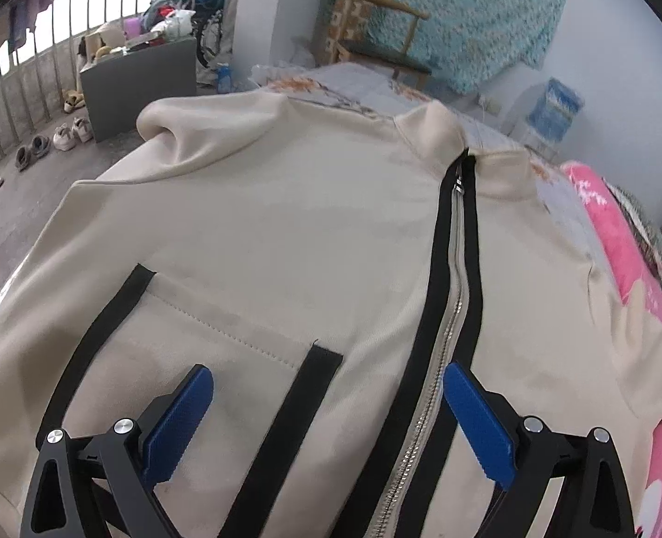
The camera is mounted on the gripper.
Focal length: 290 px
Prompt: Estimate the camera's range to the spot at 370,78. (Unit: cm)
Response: 45.5 centimetres

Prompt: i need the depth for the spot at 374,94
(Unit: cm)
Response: 39.4 centimetres

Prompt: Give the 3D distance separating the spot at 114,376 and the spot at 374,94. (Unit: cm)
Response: 47.4 centimetres

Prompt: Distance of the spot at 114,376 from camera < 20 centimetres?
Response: yes

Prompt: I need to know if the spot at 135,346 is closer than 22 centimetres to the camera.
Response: yes

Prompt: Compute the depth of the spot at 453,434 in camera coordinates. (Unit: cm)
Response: 11.9 centimetres

